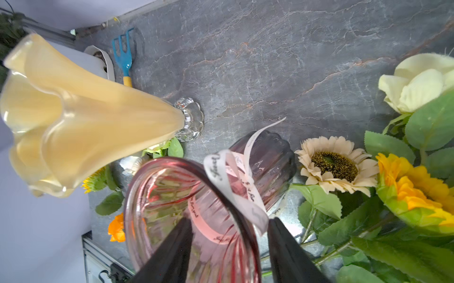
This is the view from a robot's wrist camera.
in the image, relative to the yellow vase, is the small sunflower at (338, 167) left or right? right
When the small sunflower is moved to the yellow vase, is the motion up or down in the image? up
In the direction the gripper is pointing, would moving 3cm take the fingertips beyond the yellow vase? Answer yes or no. No.
